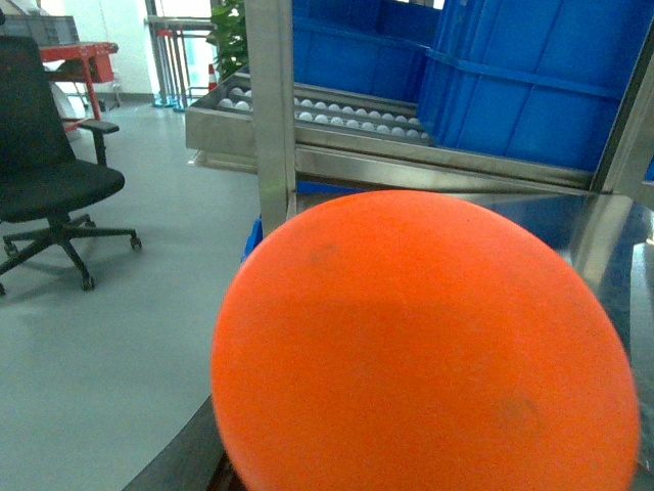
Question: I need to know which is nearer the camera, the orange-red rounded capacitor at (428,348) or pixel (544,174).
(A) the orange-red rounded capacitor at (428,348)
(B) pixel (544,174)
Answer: A

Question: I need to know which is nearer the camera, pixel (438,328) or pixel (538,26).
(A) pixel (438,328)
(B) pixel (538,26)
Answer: A

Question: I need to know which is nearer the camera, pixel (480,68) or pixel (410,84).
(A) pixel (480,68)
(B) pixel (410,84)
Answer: A

